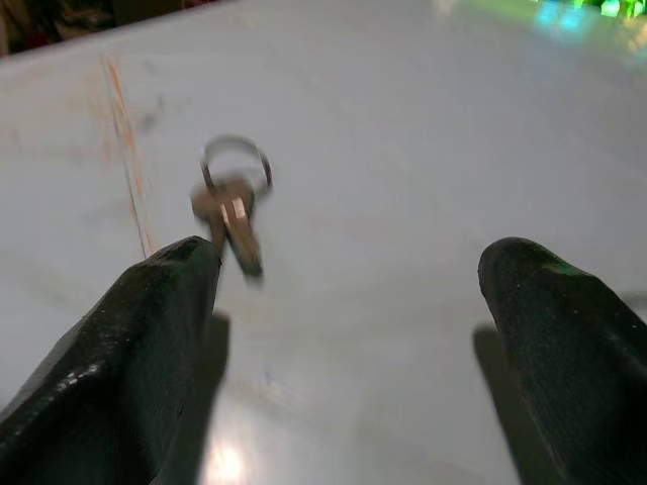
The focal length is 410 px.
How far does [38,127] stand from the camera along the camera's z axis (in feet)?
0.645

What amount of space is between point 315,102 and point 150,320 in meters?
0.203

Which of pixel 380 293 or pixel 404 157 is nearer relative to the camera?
pixel 380 293

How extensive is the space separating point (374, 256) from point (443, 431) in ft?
0.202

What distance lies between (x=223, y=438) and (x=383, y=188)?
0.386ft

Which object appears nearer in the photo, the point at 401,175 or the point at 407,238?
the point at 407,238

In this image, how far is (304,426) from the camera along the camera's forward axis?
97 millimetres

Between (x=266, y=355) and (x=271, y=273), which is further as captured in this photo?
(x=271, y=273)

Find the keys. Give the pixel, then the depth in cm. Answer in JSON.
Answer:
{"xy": [233, 207], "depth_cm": 14.7}

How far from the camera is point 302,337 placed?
116 millimetres

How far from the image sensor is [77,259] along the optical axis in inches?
5.23

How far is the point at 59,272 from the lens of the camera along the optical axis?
128 mm

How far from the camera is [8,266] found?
128 millimetres

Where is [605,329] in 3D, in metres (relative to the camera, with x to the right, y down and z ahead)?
(0.044, 0.014, 0.063)

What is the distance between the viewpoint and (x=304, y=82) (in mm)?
268

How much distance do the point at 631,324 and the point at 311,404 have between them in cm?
6.9

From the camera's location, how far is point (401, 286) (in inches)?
5.24

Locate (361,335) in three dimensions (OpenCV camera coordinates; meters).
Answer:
(0.011, 0.028, 0.118)
